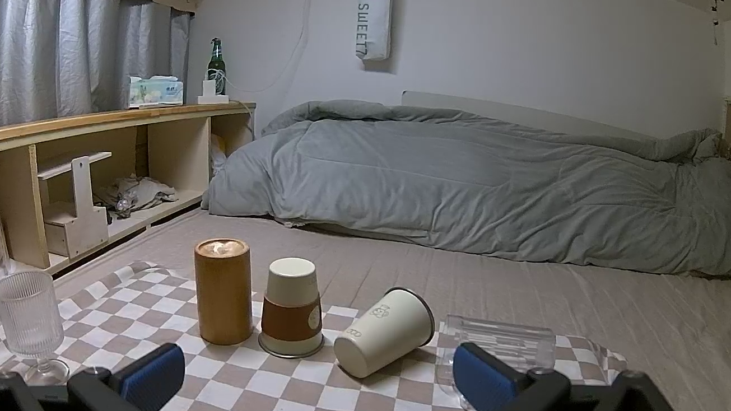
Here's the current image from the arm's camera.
Horizontally in the photo, is the path from the checkered cloth at (x=243, y=401) to the white paper cup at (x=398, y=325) to the right or to the left?
=> right
Is the checkered cloth at (x=243, y=401) down or up from the white paper cup, going by the image?
=> down
Looking at this image, is the white paper cup too wide for a gripper whose fingers open to 2 inches? Answer yes or no.
=> yes
